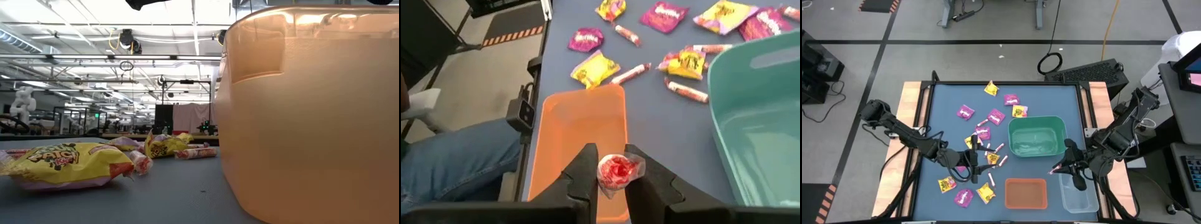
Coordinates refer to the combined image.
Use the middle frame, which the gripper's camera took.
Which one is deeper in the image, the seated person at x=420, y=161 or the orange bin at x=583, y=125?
seated person
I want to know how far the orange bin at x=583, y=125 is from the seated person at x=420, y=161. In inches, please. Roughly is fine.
22
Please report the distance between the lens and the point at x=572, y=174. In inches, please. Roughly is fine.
3
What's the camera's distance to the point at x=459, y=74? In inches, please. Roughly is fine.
79
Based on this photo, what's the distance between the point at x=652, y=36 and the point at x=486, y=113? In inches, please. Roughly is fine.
59
